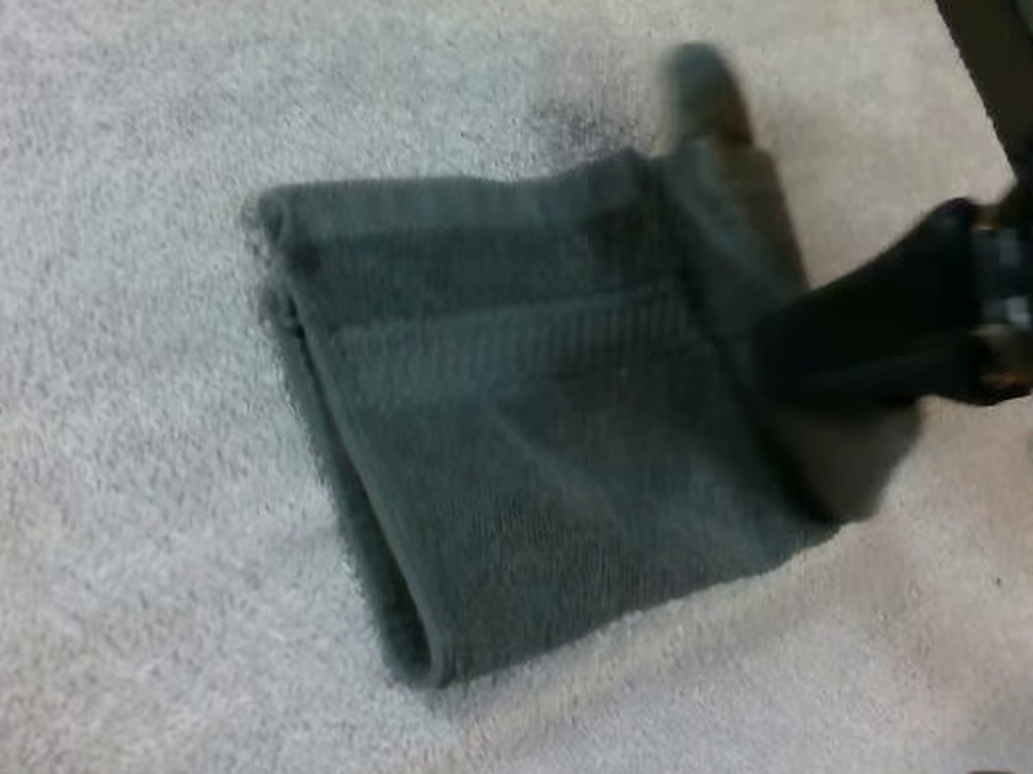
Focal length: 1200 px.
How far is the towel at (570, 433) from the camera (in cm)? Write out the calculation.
True span ≈ 12.5 cm
Edge pixels: (508, 184), (616, 616)
Span in pixels = √((616 − 508)² + (616 − 184)²) = 445 px
Depth = focal length × true span / span in pixels = 1200 × 12.5 / 445 = 33.7 cm
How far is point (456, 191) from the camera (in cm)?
32.9
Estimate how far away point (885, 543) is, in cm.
41.4
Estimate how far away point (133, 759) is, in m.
0.246
